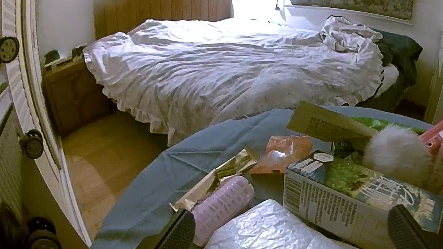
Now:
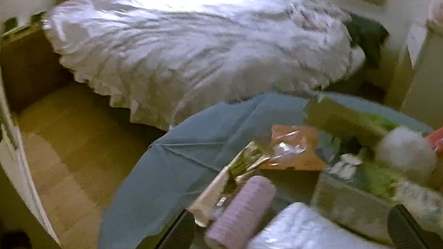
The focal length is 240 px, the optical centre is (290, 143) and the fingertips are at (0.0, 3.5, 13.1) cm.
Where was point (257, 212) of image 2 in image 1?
[231, 207]
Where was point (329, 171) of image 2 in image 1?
[293, 166]
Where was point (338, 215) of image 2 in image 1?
[304, 211]
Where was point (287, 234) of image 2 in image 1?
[247, 224]
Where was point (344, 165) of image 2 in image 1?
[311, 162]
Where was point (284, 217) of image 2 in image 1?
[252, 211]
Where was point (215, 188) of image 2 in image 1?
[201, 186]
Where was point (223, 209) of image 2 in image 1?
[201, 203]
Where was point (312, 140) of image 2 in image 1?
[304, 147]
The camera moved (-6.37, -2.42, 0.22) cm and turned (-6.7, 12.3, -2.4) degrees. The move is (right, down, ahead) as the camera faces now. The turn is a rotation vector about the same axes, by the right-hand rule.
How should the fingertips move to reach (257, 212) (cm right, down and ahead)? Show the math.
Match in image 1: (231, 207)
Lens distortion: small
With the camera's turn undone = (231, 207) rotated by (6.7, -12.3, 2.4) degrees = (172, 178)
Parallax in x = 172 - 257 = -85 px
Pixels from centre = 172 - 290 = -118 px
Depth = (focal length * move right - pixels from centre * move ahead) / parallax = (240 * (-6.37) - (-118) * 0.22) / (-85) = (-1528.8 - (-25.96)) / (-85) = -1502.84 / (-85) = 17.7 cm
Right of the camera: about -2.6 cm
Down from the camera: about 5.2 cm
Offset = (right, down, depth) - fingertips = (-2.6, 5.2, 17.7) - (0.0, 3.5, 13.1) = (-2.6, 1.7, 4.6) cm
Between the fingers? no
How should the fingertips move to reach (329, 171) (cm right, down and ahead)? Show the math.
Match in image 1: (293, 166)
Lens distortion: small
With the camera's turn undone = (293, 166) rotated by (6.7, -12.3, 2.4) degrees = (240, 137)
Parallax in x = 240 - 329 = -89 px
Pixels from centre = 240 - 290 = -50 px
Depth = (focal length * move right - pixels from centre * move ahead) / parallax = (240 * (-6.37) - (-50) * 0.22) / (-89) = (-1528.8 - (-11)) / (-89) = -1517.8 / (-89) = 17.1 cm
Right of the camera = (x - centre x) * depth / focal length = (329 - 290) * 17.1 / 240 = 2.8 cm
Down from the camera = (y - centre y) * depth / focal length = (171 - 143) * 17.1 / 240 = 2.0 cm
Offset = (right, down, depth) - fingertips = (2.8, 2.0, 17.1) - (0.0, 3.5, 13.1) = (2.8, -1.5, 4.0) cm
Between the fingers? no
